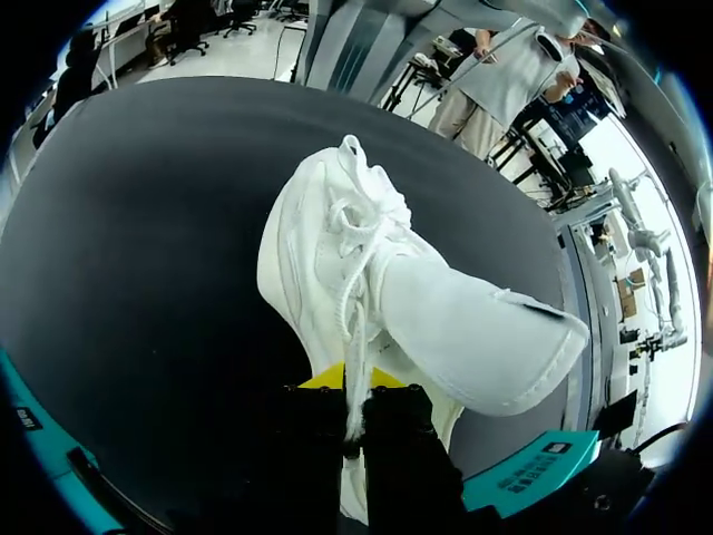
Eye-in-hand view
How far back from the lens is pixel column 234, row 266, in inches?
roughly 8.3 inches
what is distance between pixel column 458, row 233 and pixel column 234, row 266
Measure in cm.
roughly 31.7 centimeters
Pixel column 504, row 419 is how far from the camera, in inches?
roughly 10.4 inches
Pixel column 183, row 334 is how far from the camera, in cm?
roughly 17.2 centimeters
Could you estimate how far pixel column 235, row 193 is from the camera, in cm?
roughly 23.5 centimeters
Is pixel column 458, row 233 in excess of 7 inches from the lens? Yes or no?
yes
